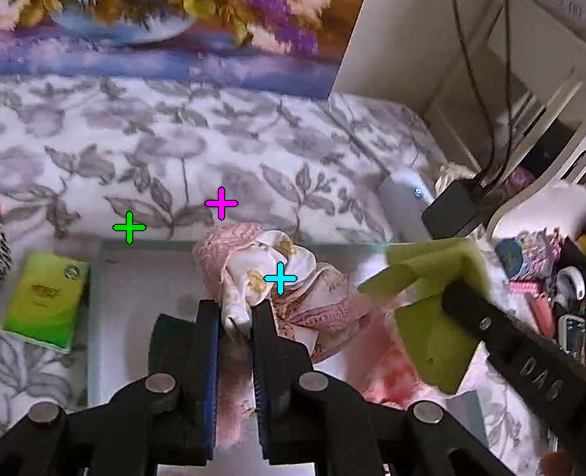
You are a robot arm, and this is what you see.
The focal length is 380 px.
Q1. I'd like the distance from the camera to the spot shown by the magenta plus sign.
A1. 32.8 centimeters

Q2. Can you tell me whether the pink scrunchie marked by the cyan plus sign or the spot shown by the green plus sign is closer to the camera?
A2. The pink scrunchie marked by the cyan plus sign

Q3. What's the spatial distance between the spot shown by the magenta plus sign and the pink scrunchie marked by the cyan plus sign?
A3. 20.9 centimeters

